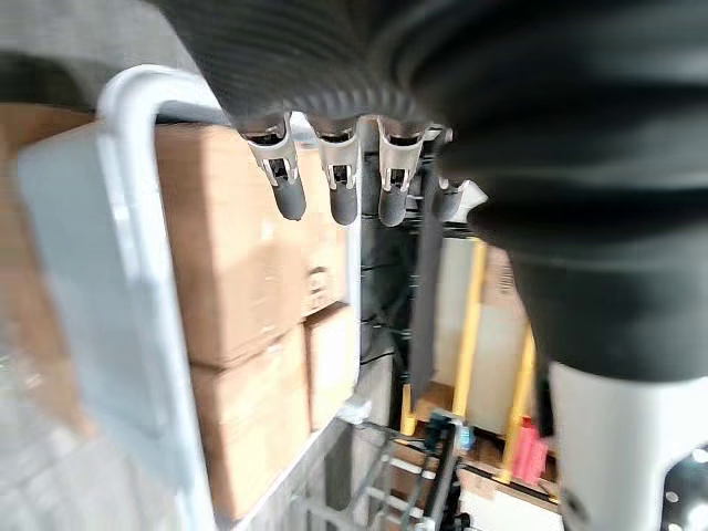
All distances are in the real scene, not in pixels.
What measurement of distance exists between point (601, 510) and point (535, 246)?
0.164ft

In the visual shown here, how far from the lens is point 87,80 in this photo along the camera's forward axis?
0.602m

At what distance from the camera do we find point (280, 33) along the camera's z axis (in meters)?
0.061

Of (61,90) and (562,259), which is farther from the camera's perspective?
(61,90)

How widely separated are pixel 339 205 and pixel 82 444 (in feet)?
2.966

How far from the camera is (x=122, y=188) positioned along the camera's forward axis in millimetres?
268

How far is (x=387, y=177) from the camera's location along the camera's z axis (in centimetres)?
14.6

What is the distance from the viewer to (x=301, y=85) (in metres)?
0.074

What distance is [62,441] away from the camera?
67.4 cm

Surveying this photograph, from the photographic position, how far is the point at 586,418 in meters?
0.058

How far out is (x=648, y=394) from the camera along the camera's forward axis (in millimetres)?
51

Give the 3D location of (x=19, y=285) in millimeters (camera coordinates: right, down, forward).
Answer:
(-471, 14, 448)

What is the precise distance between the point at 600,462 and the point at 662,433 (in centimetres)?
1.1

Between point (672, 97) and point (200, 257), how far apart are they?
345 millimetres

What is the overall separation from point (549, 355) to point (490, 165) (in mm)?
36

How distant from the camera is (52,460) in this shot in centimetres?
66.2

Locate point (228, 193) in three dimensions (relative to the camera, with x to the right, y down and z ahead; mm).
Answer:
(-134, -81, 326)

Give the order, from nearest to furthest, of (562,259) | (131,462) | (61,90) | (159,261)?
(562,259) → (159,261) → (61,90) → (131,462)

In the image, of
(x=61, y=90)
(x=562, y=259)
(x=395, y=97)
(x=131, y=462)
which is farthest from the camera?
(x=131, y=462)

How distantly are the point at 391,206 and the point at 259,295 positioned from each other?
0.881ft

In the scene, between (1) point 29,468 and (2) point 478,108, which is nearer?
(2) point 478,108

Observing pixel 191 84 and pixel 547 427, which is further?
pixel 191 84

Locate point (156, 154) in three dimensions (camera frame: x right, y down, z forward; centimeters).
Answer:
(-18.3, -10.6, 29.1)
